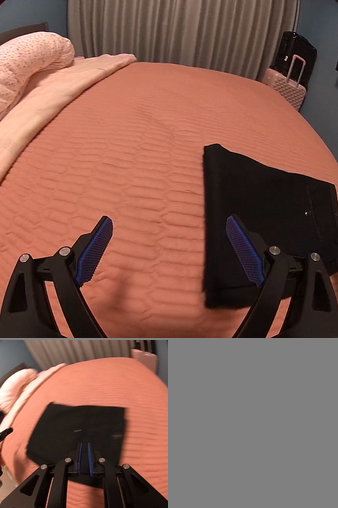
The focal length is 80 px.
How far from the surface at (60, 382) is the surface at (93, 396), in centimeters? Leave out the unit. 40.5
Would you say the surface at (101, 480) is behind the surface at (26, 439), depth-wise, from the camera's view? No
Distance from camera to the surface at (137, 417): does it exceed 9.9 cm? Yes
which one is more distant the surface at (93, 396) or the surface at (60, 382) surface at (60, 382)
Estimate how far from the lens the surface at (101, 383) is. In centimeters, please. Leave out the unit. 38.2
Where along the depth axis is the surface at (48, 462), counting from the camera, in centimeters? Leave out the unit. 19.7
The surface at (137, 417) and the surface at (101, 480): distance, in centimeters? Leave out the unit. 21.5
